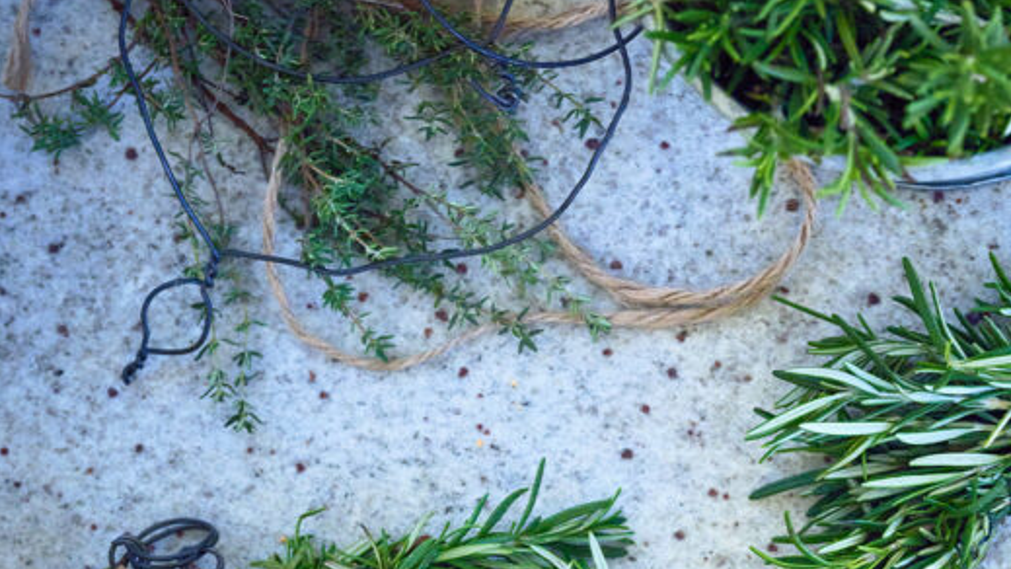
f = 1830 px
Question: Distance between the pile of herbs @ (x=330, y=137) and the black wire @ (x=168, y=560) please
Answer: 11.2 cm

